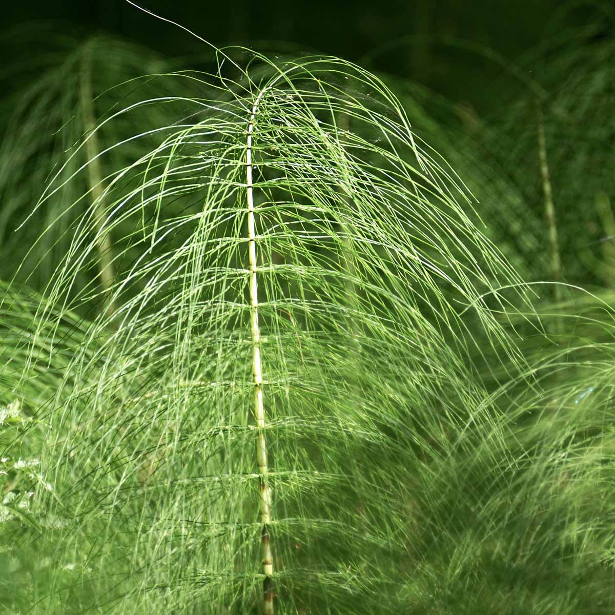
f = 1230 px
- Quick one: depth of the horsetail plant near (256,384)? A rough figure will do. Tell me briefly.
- Estimated at 4 feet.
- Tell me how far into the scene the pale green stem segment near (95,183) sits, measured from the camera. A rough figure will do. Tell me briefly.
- About 6 feet from the camera.
